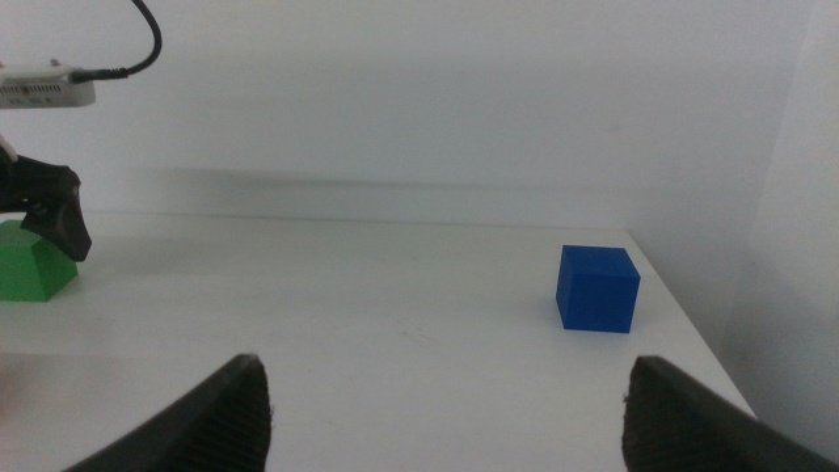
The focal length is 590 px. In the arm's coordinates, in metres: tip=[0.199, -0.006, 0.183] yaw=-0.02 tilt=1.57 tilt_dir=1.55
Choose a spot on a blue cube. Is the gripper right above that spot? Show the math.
Blue cube: at (597, 289)
Where the gripper would land: below the picture
Offset right in the picture ≈ 0.133 m
Offset up in the picture ≈ 0.326 m
Picture right, in the arm's axes = (cos(yaw), sin(yaw)) = (cos(-0.02), sin(-0.02)) = (1.000, -0.020)
Picture up, in the arm's axes = (-sin(yaw), cos(yaw)) = (0.020, 1.000)
Move = offset right × picture right + offset up × picture up = 0.133 × (1.000, -0.020) + 0.326 × (0.020, 1.000) = (0.140, 0.323) m
Goal = tip + move = (0.199, -0.006) + (0.140, 0.323) = (0.339, 0.317) m
Distance to move = √(0.140² + 0.323²) = 0.352 m
Lined up (within 0.02 m)? 0.352 ≥ 0.02, so no
